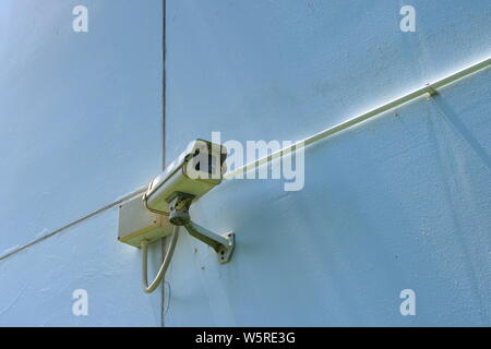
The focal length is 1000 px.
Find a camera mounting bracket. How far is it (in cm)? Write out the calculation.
Location: (198, 230)
Edge pixels: (170, 201), (230, 255)
Apparent span = √((230 − 170)² + (255 − 201)²) = 81 px
True span ≈ 23.7 cm
Distance from the camera = focal length × true span ÷ apparent span = 1000 × 23.7 ÷ 81 = 292.6 cm
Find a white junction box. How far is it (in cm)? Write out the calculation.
Location: (141, 224)
Edge pixels: (119, 216), (170, 232)
Apparent span = √((170 − 119)² + (232 − 216)²) = 53 px
True span ≈ 17.2 cm
Distance from the camera = focal length × true span ÷ apparent span = 1000 × 17.2 ÷ 53 = 324.5 cm
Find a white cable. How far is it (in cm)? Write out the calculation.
Location: (163, 263)
Edge pixels: (144, 290), (175, 226)
Apparent span = √((175 − 144)² + (290 − 226)²) = 71 px
True span ≈ 21.0 cm
Distance from the camera = focal length × true span ÷ apparent span = 1000 × 21.0 ÷ 71 = 295.8 cm
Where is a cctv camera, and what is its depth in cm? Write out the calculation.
Location: (191, 190)
Edge pixels: (188, 146), (219, 262)
Apparent span = √((219 − 188)² + (262 − 146)²) = 120 px
True span ≈ 34.5 cm
Distance from the camera = focal length × true span ÷ apparent span = 1000 × 34.5 ÷ 120 = 287.5 cm
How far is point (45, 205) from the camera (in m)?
3.887
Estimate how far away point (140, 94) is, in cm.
359.7
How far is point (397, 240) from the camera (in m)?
2.581
